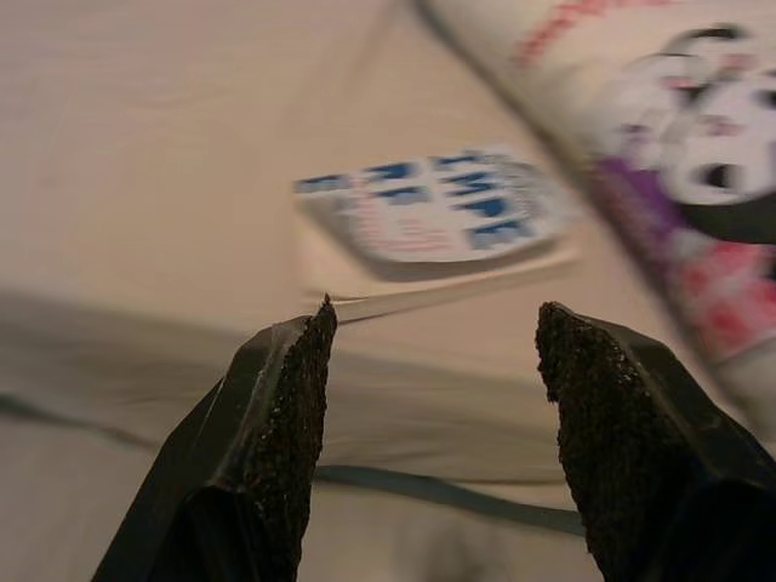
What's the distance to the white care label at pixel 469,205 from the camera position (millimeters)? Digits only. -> 406
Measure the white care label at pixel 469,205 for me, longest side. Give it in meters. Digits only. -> 0.191
